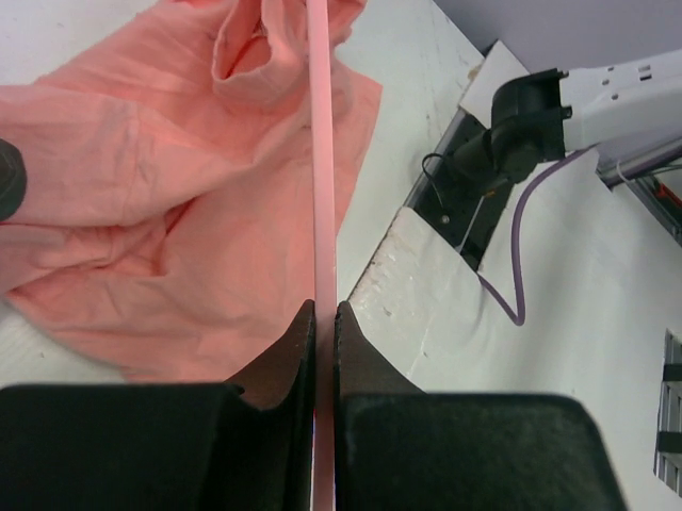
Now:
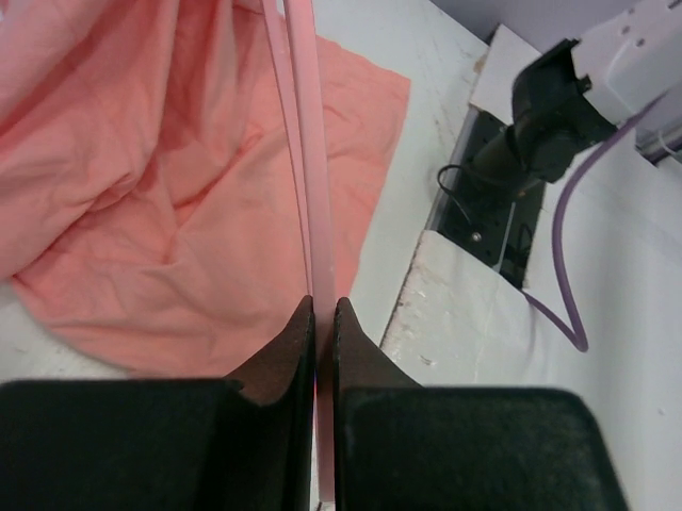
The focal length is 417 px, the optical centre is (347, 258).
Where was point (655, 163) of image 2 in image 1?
[611, 187]
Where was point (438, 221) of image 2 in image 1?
[415, 201]
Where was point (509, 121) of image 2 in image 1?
[488, 127]
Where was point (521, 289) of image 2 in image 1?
[476, 271]
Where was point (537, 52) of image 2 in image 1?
[525, 71]
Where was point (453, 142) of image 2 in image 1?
[439, 136]
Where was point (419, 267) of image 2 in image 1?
[393, 236]
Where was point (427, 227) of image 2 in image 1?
[405, 204]
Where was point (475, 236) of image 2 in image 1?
[444, 219]
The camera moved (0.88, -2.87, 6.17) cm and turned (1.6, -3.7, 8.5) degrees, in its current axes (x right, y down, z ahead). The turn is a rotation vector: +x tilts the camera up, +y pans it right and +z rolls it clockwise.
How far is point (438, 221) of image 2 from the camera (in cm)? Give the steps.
Same point in image 1: (415, 201)
Lens distortion: small
Corrected for the turn = (415, 201) rotated by (-1.6, 3.7, -8.5) degrees = (434, 201)
Disparity in y = 201 - 221 = -20 px
Pixels from centre = 201 - 258 = -57 px
Depth = (focal length * move down - pixels from centre * move ahead) / disparity = (417 * (-2.87) - (-57) * 6.17) / (-20) = (-1196.79 - (-351.69)) / (-20) = -845.1 / (-20) = 42.3 cm
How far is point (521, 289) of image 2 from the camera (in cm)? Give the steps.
Same point in image 1: (476, 271)
Lens distortion: small
Corrected for the turn = (476, 271) rotated by (-1.6, 3.7, -8.5) degrees = (508, 261)
Disparity in y = 261 - 289 = -28 px
Pixels from centre = 261 - 258 = 3 px
Depth = (focal length * move down - pixels from centre * move ahead) / disparity = (417 * (-2.87) - 3 * 6.17) / (-28) = (-1196.79 - 18.51) / (-28) = -1215.3 / (-28) = 43.4 cm
